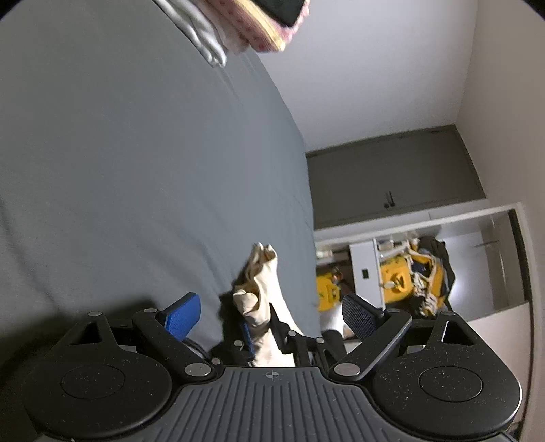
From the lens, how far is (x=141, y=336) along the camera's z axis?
7.6 centimetres

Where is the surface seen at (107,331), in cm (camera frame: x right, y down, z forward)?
(-5.6, 3.4, 7.0)

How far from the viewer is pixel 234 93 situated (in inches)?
11.49

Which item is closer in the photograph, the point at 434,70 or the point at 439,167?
the point at 434,70

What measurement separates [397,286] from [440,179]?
1216 millimetres

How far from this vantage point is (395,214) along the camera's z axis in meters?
2.243

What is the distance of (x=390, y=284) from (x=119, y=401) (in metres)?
2.460

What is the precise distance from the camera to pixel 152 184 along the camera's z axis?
14.8 centimetres

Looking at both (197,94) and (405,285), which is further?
(405,285)

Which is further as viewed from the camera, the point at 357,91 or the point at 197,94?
the point at 357,91

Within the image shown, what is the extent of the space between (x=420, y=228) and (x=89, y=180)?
2.304 meters

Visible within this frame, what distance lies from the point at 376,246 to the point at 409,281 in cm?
47.4

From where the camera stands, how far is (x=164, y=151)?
6.33 inches

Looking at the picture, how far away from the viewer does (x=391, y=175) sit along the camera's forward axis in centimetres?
228.9

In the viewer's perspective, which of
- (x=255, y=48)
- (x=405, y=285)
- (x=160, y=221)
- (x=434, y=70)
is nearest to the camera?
(x=160, y=221)

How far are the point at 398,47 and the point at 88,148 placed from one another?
2.127 m

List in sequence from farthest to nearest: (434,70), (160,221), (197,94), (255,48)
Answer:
(434,70) → (255,48) → (197,94) → (160,221)

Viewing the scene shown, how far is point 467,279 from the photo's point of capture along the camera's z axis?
79.96 inches

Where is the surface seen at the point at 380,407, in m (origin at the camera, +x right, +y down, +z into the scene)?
(0.026, 0.040, 0.042)

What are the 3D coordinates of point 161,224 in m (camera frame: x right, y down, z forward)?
(-0.067, -0.006, 0.152)

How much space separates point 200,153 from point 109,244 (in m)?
0.123

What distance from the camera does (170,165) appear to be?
0.167 meters

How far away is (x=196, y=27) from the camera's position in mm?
214
